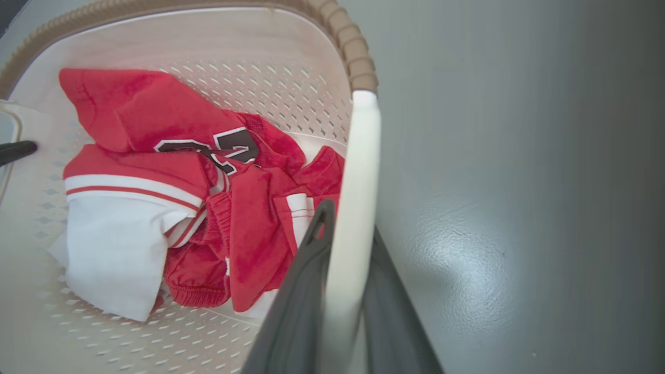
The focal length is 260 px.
Straight-line distance, the spot at (218, 271) to the clothes at (156, 130)? Report lengths in centimeters. A rough figure will do. Answer in JSON.
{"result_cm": 12}
Tell me if the clothes at (156, 130) is beyond 10 cm from the camera. Answer in JSON.
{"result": true}
Report the depth value at the spot at (195, 160). Report lengths in centimeters. A rough figure will do. Answer in JSON.
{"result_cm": 20}
What distance separates the spot at (210, 259) from the camera? Report lengths in centimeters. A rough figure will do. Answer in JSON.
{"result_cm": 21}
